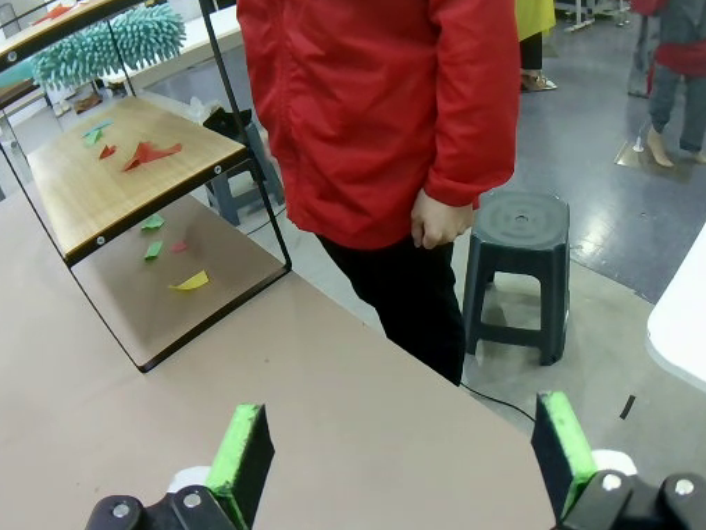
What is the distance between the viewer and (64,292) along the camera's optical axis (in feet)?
2.10

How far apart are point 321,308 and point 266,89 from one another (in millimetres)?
362

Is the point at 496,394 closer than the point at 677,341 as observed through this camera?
No

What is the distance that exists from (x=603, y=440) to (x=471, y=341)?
479mm

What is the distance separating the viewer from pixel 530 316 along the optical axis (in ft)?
4.95

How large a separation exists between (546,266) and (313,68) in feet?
2.91

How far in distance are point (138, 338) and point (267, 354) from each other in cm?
17.0

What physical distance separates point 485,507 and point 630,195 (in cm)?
204.0

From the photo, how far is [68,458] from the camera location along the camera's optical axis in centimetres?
42.2

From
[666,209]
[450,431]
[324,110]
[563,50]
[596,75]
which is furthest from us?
[563,50]

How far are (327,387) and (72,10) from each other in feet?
1.30

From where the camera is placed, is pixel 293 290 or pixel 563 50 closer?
pixel 293 290

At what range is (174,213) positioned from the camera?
0.73 m

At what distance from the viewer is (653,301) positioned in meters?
1.49

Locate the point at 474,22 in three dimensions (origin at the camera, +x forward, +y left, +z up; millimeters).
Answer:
(473, -125, 255)

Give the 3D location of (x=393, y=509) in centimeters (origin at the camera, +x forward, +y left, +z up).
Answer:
(34.3, -2.9, -18.3)

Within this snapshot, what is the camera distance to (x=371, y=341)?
18.66 inches

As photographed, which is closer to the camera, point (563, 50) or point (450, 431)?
point (450, 431)

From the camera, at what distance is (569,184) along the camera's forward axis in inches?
82.70

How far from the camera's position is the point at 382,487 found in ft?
1.18

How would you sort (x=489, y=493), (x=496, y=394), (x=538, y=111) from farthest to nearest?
(x=538, y=111), (x=496, y=394), (x=489, y=493)

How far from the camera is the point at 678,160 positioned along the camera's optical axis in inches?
82.03

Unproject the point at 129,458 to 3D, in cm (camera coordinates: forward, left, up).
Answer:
(41.5, 21.1, -18.0)
